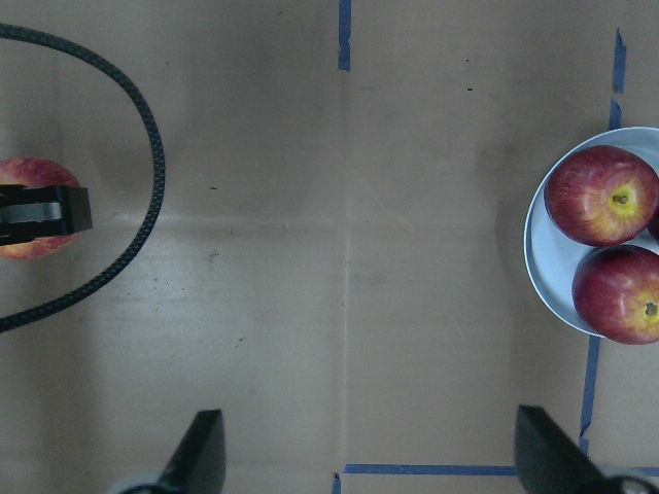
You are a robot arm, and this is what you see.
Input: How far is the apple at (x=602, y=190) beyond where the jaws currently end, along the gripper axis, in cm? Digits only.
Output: 20.3
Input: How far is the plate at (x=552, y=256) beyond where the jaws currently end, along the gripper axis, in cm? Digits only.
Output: 26.5
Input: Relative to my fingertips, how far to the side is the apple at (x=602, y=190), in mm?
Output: right 188
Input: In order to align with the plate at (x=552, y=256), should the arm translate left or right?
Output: right
